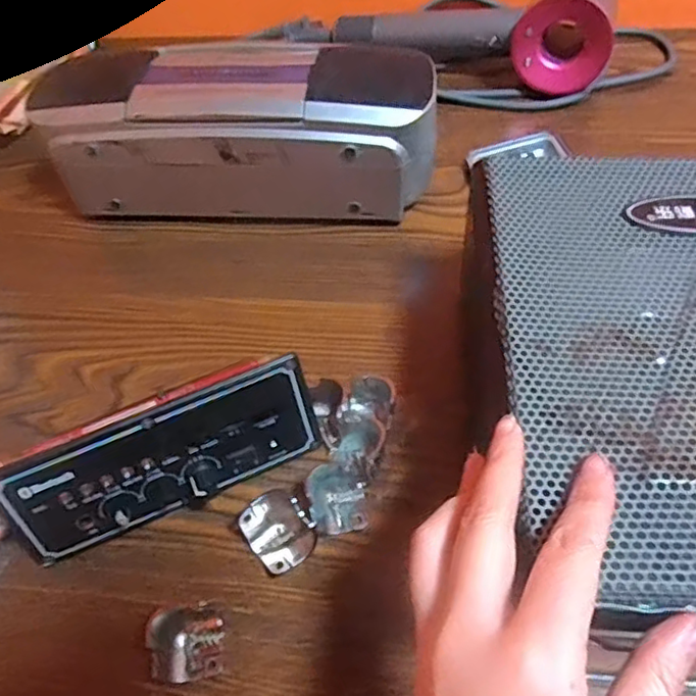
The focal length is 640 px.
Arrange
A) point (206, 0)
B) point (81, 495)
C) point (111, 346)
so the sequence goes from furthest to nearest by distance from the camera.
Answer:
point (206, 0) → point (111, 346) → point (81, 495)

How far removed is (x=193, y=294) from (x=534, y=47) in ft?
1.127

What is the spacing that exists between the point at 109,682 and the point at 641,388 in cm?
25.9

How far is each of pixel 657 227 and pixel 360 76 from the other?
242mm

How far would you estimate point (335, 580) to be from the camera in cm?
30.6

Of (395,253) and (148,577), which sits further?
(395,253)

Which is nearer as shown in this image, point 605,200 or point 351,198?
point 605,200

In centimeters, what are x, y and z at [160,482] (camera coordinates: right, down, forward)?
(-9.4, 6.7, 32.0)

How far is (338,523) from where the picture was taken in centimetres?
32.1

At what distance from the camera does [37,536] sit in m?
0.305

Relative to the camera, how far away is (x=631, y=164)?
0.325 m

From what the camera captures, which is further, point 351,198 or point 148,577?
point 351,198

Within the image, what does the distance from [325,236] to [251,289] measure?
0.069 meters

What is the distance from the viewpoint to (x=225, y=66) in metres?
0.436

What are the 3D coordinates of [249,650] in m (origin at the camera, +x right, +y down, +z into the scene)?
(-0.044, 0.136, 0.289)

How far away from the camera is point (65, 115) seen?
0.422 metres

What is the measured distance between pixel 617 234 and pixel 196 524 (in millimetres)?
251

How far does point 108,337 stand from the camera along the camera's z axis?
41.2 cm

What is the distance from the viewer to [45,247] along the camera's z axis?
1.575ft

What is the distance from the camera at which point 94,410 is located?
37.4cm

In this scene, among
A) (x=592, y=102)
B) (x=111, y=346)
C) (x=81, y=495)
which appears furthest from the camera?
(x=592, y=102)

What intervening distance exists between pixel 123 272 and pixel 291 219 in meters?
0.126

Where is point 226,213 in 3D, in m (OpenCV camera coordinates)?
(-0.090, -0.099, 0.471)
